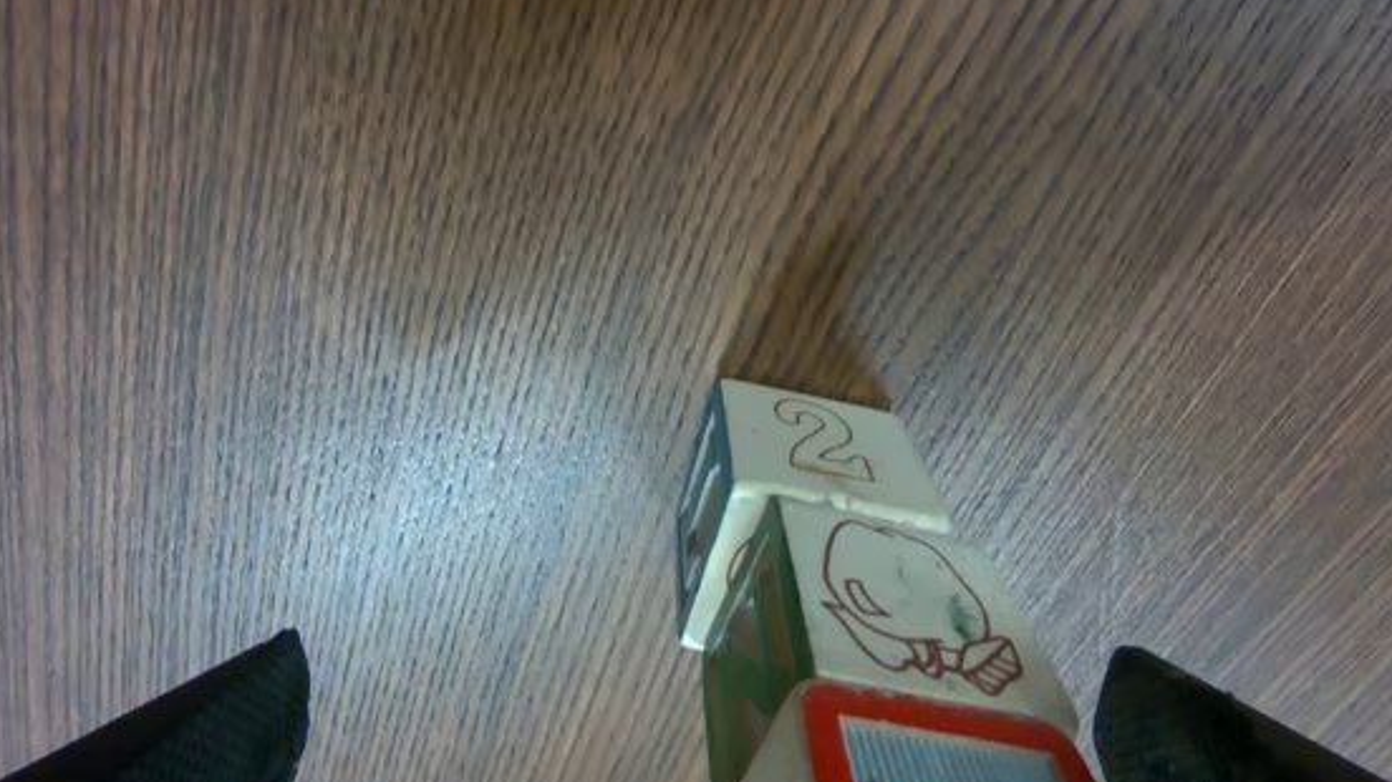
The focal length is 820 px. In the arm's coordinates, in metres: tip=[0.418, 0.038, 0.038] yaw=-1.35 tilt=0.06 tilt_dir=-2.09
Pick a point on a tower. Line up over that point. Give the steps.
Tower: pixel (891, 601)
Going straight down, the gripper lands at: (700, 653)
Offset right in the picture ≈ 0.021 m
Offset up in the picture ≈ 0.012 m
Picture right, in the arm's axes = (cos(yaw), sin(yaw)) = (cos(-1.35), sin(-1.35)) = (0.219, -0.976)
Picture up, in the arm's axes = (-sin(yaw), cos(yaw)) = (0.976, 0.219)
Move = offset right × picture right + offset up × picture up = 0.021 × (0.219, -0.976) + 0.012 × (0.976, 0.219) = (0.016, -0.018) m
New position = tip + move = (0.418, 0.038) + (0.016, -0.018) = (0.434, 0.020) m
Distance to move = √(0.016² + (-0.018)²) = 0.024 m
Already lined up (within 0.02 m)? 0.024 ≥ 0.02, so no
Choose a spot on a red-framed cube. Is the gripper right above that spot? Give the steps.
Red-framed cube: pixel (954, 778)
Going straight down, the gripper lands at: (700, 653)
Offset right in the picture ≈ 0.021 m
Offset up in the picture ≈ 0.012 m (measured in the arm's xy plane; from this camera angle, the point appears below the landing spot)
Picture right, in the arm's axes = (cos(yaw), sin(yaw)) = (cos(-1.35), sin(-1.35)) = (0.219, -0.976)
Picture up, in the arm's axes = (-sin(yaw), cos(yaw)) = (0.976, 0.219)
Move = offset right × picture right + offset up × picture up = 0.021 × (0.219, -0.976) + 0.012 × (0.976, 0.219) = (0.016, -0.018) m
New position = tip + move = (0.418, 0.038) + (0.016, -0.018) = (0.434, 0.020) m
Distance to move = √(0.016² + (-0.018)²) = 0.024 m
Lined up (within 0.02 m)? 0.024 ≥ 0.02, so no
